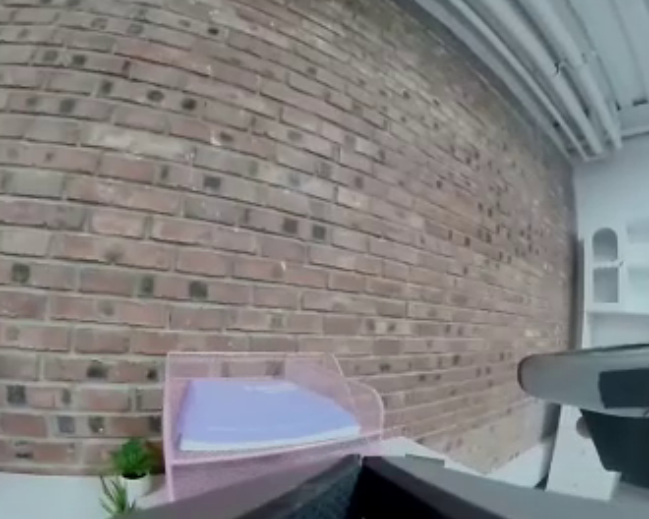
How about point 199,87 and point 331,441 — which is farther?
point 199,87

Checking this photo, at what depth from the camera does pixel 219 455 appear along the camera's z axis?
0.705 feet

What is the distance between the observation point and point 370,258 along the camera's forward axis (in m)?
0.835

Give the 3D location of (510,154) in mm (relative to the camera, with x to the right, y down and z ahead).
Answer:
(950, -585, 1380)

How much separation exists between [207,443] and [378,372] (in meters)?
0.662

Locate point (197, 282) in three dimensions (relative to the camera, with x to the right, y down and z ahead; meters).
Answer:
(-0.266, 0.042, 0.605)

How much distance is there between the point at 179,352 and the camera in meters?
0.566

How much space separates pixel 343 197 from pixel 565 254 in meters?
1.893

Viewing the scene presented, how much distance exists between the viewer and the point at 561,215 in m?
1.754

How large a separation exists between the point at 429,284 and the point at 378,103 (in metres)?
0.615

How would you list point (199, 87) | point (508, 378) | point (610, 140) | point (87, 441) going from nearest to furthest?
point (87, 441)
point (199, 87)
point (508, 378)
point (610, 140)

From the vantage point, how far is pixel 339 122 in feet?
2.733

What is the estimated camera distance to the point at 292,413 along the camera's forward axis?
1.049ft

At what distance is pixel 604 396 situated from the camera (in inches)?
3.50

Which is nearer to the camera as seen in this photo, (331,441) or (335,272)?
(331,441)

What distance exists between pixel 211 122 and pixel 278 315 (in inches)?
18.48

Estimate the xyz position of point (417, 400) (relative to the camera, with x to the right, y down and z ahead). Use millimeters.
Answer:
(307, 461, 874)

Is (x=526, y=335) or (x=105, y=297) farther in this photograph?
(x=526, y=335)

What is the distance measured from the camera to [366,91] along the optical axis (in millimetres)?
902

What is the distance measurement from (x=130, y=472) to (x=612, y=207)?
300.3 cm

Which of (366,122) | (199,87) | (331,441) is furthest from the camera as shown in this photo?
(366,122)

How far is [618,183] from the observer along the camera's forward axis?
1.696 meters

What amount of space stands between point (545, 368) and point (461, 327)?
1.013m
